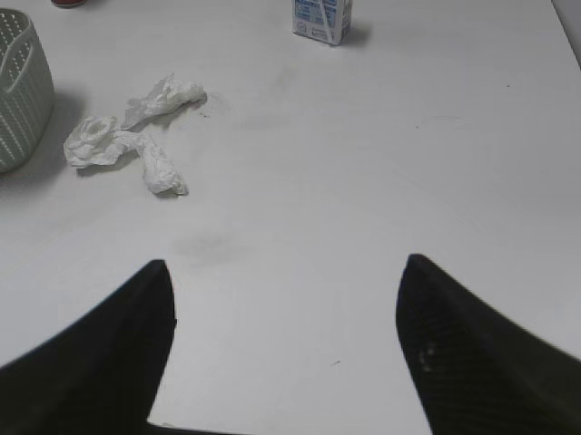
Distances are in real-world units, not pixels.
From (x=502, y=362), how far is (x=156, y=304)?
74 millimetres

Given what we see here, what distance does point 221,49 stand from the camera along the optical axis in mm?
526

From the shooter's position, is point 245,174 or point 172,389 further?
point 245,174

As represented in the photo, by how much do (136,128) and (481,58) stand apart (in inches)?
14.96

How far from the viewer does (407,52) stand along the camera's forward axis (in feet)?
1.665

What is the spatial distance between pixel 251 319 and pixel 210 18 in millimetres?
395

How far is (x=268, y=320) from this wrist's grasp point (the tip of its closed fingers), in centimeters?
22.9

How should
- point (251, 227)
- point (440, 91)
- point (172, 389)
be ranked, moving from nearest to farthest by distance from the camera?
point (172, 389)
point (251, 227)
point (440, 91)

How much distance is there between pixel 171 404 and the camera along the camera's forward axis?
0.309 metres

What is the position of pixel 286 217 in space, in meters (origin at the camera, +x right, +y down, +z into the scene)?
(-0.005, 0.015, 0.390)

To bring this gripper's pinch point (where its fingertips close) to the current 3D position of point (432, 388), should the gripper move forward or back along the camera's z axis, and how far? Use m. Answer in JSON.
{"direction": "back", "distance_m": 0.021}

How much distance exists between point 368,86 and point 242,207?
0.197 metres

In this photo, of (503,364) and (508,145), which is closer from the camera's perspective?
(503,364)

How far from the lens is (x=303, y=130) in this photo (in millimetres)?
448

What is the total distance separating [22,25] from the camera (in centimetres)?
42.1

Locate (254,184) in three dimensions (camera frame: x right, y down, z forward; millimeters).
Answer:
(-35, -15, 413)

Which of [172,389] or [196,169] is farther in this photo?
[196,169]

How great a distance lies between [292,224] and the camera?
386mm

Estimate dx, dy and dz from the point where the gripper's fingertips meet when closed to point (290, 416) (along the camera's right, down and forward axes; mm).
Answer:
(0, 120, 180)

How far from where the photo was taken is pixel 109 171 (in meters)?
0.428

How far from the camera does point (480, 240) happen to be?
1.211 feet

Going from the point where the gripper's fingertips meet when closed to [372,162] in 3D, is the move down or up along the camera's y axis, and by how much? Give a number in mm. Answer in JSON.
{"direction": "up", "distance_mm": 62}

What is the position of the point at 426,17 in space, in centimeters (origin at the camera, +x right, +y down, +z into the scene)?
(16.1, -22.2, 54.2)

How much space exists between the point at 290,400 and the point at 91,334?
0.833 ft

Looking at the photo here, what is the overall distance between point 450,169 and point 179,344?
0.278 metres

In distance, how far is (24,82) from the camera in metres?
0.399

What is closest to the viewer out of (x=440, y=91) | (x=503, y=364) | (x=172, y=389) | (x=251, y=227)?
(x=503, y=364)
